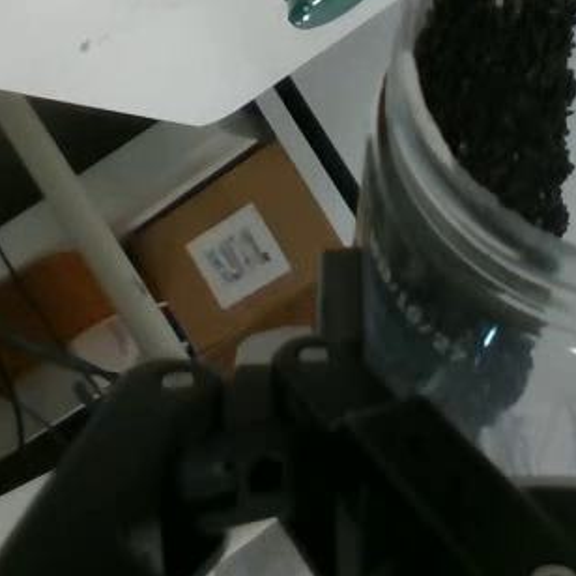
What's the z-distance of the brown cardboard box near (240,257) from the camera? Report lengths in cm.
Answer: 136.4 centimeters.
